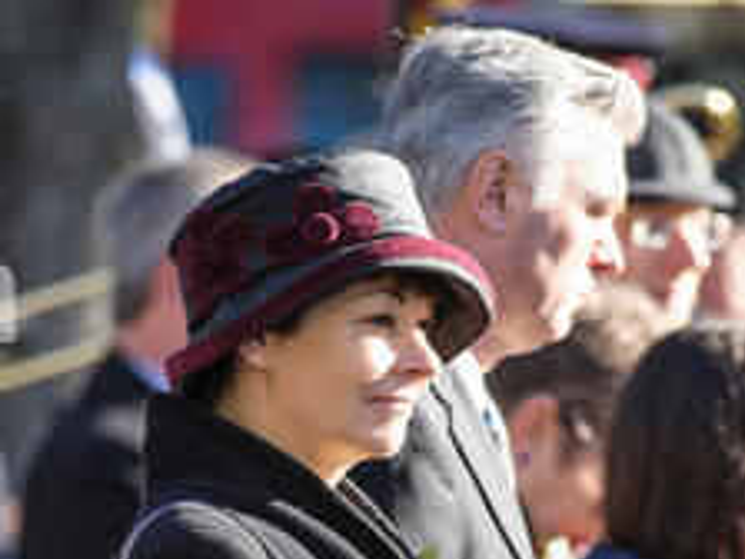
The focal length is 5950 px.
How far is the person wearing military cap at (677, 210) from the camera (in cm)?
864.1
